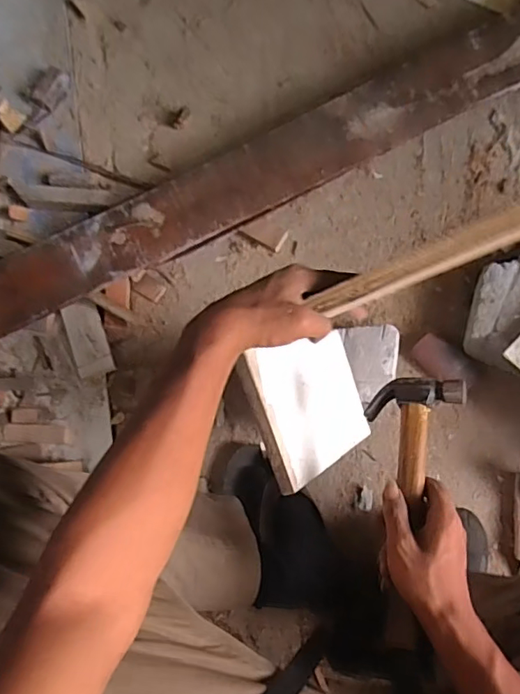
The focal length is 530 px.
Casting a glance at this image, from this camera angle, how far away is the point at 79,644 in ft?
0.91

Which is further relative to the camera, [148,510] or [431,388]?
[431,388]

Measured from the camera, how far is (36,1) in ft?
3.69

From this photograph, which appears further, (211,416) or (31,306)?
(31,306)

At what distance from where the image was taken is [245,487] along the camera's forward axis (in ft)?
2.41

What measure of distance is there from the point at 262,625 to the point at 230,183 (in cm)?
66.4

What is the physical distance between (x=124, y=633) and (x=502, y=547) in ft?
1.85

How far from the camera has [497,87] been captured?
870 mm

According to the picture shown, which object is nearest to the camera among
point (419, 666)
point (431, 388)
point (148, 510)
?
point (148, 510)

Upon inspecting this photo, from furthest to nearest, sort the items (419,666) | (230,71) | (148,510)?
1. (230,71)
2. (419,666)
3. (148,510)

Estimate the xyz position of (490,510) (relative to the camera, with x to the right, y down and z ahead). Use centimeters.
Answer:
(32.8, 23.2, 69.3)

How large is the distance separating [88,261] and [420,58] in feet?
2.01

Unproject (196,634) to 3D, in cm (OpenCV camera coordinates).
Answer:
(-5.6, 24.9, 42.1)

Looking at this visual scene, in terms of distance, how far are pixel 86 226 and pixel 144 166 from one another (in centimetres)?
16.1

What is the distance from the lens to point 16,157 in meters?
1.00

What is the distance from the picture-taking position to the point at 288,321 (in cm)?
44.9

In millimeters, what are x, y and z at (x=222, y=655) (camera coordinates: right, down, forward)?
(-33, 264, 409)

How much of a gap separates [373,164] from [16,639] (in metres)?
0.84

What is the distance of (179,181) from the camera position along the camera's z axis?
906mm

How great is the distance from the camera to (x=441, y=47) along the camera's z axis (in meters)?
0.92

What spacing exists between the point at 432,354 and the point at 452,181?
0.29 meters

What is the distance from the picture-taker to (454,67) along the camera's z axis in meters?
0.90
